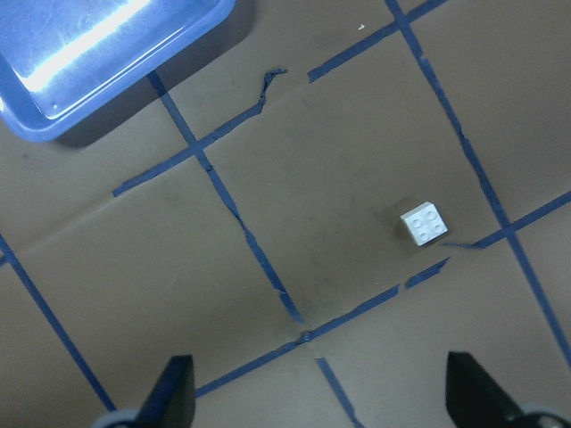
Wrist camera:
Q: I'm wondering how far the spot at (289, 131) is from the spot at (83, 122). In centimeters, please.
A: 21.3 cm.
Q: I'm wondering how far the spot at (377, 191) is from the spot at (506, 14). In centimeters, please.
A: 20.8 cm.
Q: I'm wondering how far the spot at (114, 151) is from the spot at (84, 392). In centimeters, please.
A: 27.8 cm.
